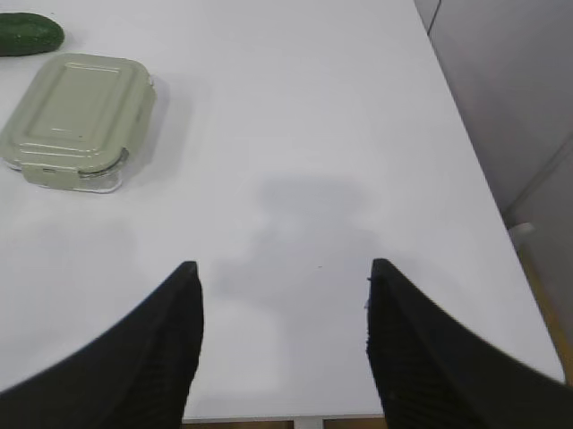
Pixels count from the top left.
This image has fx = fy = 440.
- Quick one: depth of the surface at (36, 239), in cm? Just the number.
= 36.5
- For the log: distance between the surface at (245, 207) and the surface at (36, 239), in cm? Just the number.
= 17.4
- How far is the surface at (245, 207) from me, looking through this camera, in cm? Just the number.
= 40.2
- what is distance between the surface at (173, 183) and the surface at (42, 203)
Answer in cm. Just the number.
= 11.0
